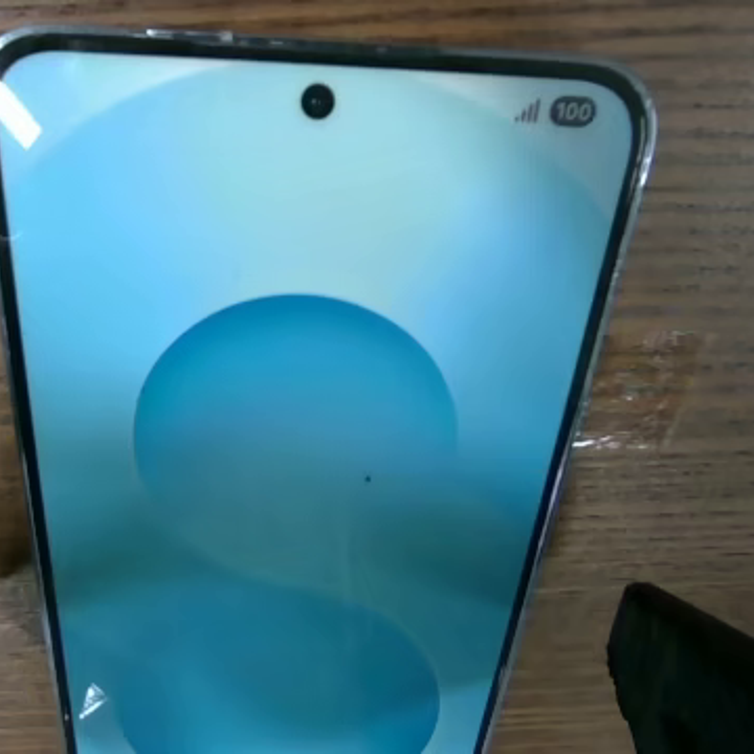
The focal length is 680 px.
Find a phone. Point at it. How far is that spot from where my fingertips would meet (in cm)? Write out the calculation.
Where the fingertips would meet: at (285, 619), depth ≈ 9.5 cm
Phone: at (313, 220), depth ≈ 7.9 cm
Forward = object depth - fingertip depth = 7.9 - 9.5 = -1.6 cm
Right of the fingertips ≈ 0.3 cm
Down from the fingertips ≈ -5.2 cm
Total distance = √(forward² + right² + down²) = √((-1.6)² + 0.3² + (-5.2)²) = 5.4 cm
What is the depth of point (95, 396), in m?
0.087
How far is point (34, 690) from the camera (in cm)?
12.0
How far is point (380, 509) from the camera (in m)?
0.094
